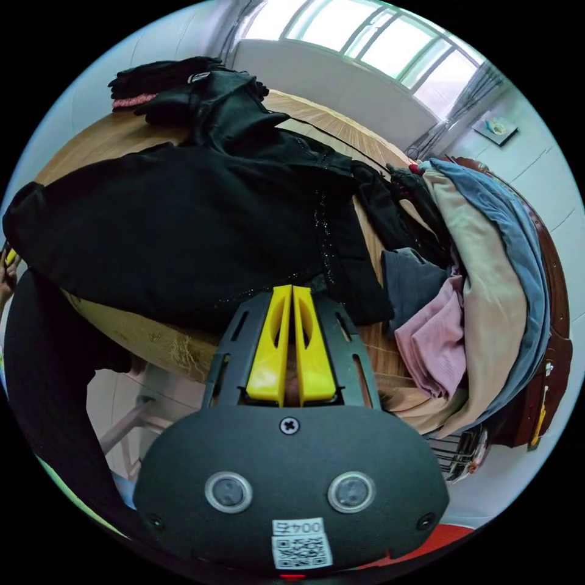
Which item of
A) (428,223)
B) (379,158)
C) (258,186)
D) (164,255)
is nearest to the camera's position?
(164,255)

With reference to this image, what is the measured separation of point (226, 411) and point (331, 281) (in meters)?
0.166

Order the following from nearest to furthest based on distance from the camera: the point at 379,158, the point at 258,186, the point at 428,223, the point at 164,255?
the point at 164,255, the point at 258,186, the point at 428,223, the point at 379,158

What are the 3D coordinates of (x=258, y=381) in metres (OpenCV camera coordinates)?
(-0.015, 0.034, 0.063)

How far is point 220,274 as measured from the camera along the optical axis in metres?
0.148

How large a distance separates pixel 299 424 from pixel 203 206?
0.208 m

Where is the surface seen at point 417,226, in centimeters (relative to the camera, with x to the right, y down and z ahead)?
(31.2, -18.2, 34.1)

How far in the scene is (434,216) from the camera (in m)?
0.315

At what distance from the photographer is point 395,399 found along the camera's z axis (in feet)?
0.693

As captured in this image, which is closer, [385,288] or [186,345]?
[186,345]

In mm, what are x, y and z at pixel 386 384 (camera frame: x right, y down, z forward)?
(121, 111, 186)

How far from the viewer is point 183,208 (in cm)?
14.9

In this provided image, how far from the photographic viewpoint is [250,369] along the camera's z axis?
0.068 m

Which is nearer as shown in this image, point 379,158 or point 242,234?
point 242,234

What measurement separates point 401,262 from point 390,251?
26 millimetres

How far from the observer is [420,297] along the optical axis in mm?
219

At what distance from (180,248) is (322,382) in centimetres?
16.5

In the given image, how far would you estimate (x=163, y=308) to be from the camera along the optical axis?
0.408 ft

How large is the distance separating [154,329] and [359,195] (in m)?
0.408

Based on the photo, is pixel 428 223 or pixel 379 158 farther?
pixel 379 158

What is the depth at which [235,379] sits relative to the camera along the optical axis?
0.063m

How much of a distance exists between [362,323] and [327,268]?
0.254 feet

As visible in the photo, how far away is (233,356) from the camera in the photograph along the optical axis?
0.072 m
